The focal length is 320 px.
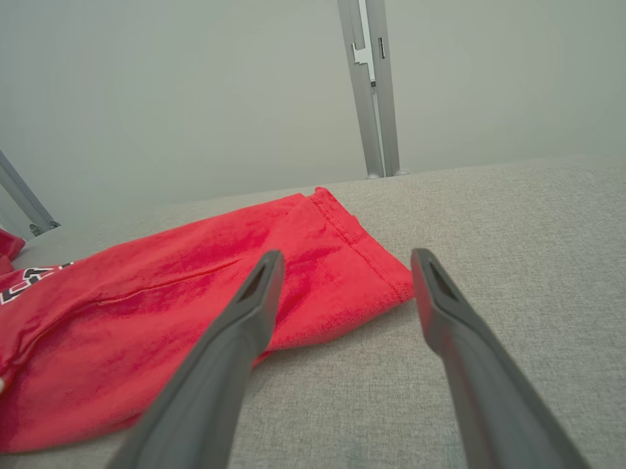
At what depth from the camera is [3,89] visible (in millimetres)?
788

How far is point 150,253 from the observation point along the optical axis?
26.4 cm

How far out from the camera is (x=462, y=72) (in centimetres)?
57.4

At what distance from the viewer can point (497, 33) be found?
20.72 inches

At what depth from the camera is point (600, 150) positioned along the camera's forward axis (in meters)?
0.584

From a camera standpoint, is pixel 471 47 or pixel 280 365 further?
pixel 471 47

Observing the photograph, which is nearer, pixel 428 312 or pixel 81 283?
pixel 428 312

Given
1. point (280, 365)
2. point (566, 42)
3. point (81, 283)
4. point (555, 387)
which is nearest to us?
point (555, 387)

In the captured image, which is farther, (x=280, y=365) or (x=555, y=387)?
(x=280, y=365)

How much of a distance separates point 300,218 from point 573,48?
1.968ft

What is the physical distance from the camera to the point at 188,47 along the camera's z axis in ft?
2.138

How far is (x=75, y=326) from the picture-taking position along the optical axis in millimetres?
224

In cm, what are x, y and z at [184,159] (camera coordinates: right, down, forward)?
(-30.9, -18.2, 80.3)

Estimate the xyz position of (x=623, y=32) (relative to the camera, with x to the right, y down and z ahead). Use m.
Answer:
(0.519, -0.340, 0.477)

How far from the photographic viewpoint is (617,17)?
0.467 meters

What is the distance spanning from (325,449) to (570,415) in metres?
0.123

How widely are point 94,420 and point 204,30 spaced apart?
0.668m

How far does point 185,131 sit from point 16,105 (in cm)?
44.5

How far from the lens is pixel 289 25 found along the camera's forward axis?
0.591 meters

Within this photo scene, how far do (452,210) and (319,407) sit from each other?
21.8 centimetres

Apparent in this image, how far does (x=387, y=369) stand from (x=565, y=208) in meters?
0.224

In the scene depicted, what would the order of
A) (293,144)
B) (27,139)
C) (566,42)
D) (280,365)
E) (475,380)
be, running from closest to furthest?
(475,380)
(280,365)
(566,42)
(293,144)
(27,139)

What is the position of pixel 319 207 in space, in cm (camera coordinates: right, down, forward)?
(0.7, -2.4, 28.4)
